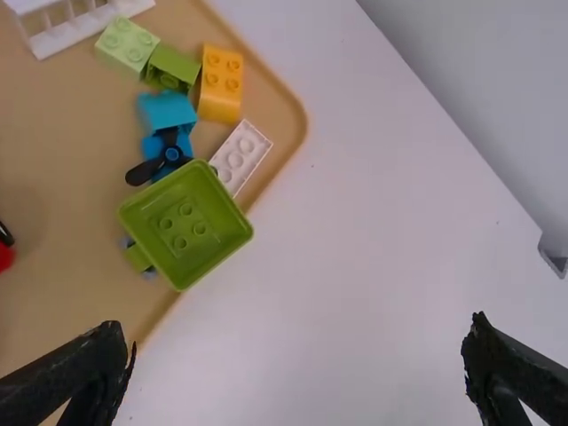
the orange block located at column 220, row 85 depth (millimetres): 268
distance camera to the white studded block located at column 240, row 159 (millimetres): 278
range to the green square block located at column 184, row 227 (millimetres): 238
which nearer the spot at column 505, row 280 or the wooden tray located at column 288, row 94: wooden tray located at column 288, row 94
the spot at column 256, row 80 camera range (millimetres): 303
